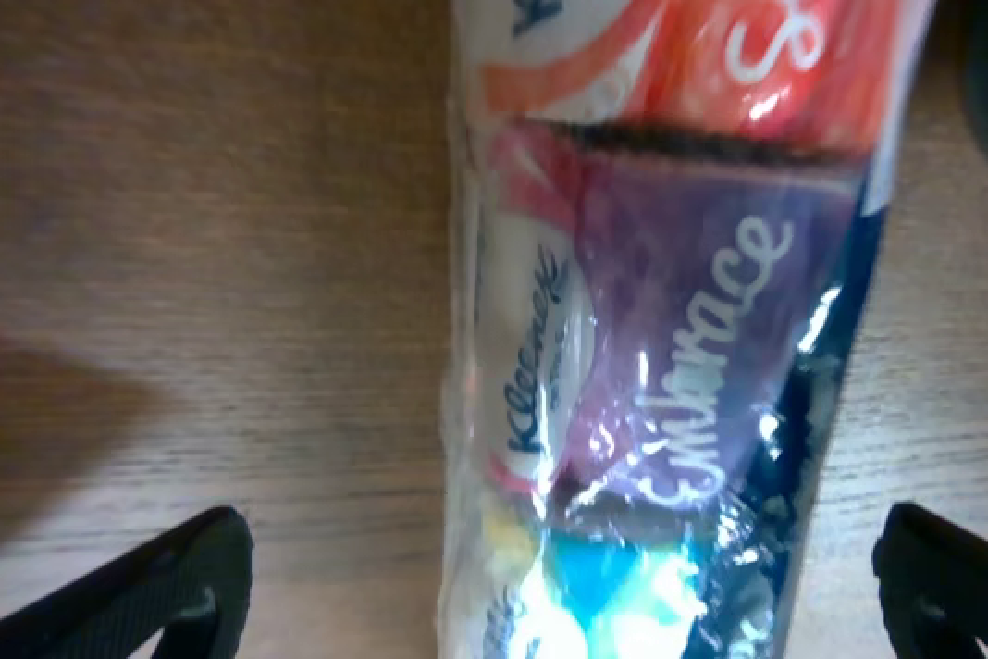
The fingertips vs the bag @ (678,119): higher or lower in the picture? lower
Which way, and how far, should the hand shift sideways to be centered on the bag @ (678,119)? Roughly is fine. right: 1 cm
